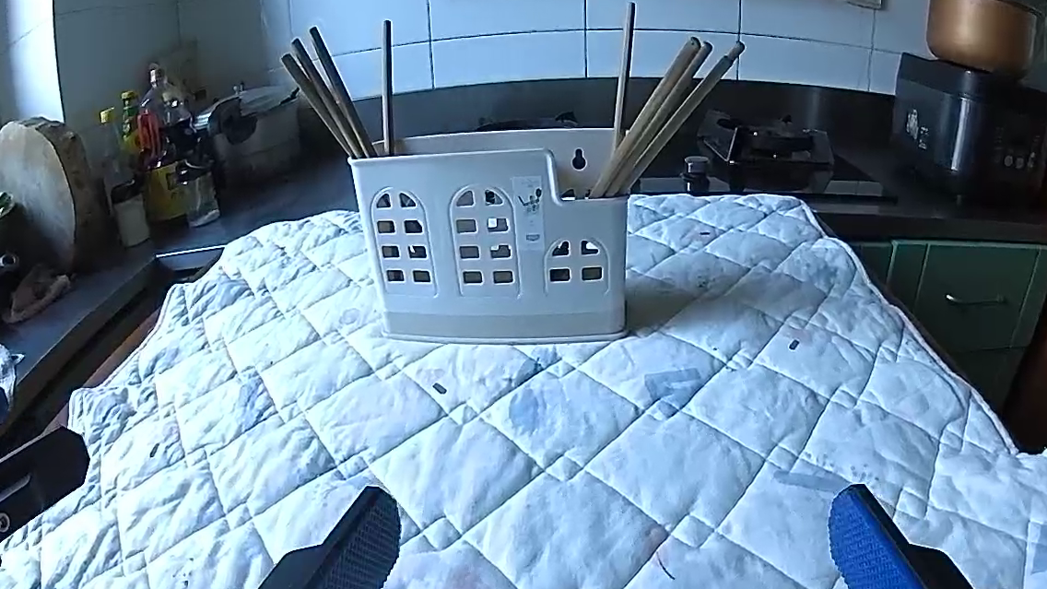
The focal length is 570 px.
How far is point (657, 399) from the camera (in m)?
0.362
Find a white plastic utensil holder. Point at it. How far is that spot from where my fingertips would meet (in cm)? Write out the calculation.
Where the fingertips would meet: pixel (614, 494), depth: about 12.9 cm
White plastic utensil holder: pixel (486, 236), depth: about 37.7 cm
Forward = object depth - fingertip depth = 37.7 - 12.9 = 24.8 cm
Right of the fingertips: about -8.5 cm
Down from the fingertips: about -10.6 cm
Distance = sqrt(forward^2 + right^2 + down^2) = sqrt(24.8^2 + (-8.5)^2 + (-10.6)^2) = 28.3 cm
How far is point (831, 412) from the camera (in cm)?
34.5
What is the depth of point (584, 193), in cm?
42.2
